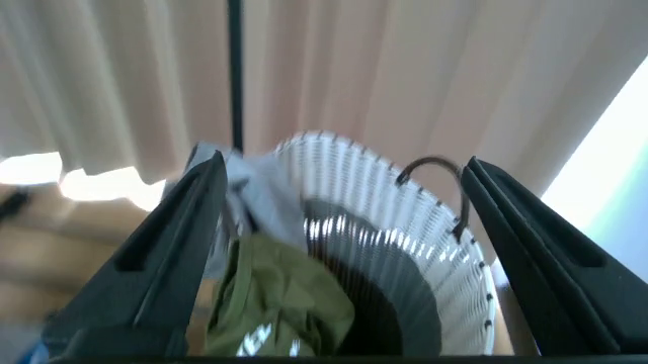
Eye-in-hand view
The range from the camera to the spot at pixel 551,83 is 71.0 centimetres.
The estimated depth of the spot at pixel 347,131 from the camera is 85.1 centimetres.
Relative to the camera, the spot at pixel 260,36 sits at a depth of 70.4 centimetres.
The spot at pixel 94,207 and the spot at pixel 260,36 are 63.6 centimetres apart.
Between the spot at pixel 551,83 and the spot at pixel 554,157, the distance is 18.0 centimetres.
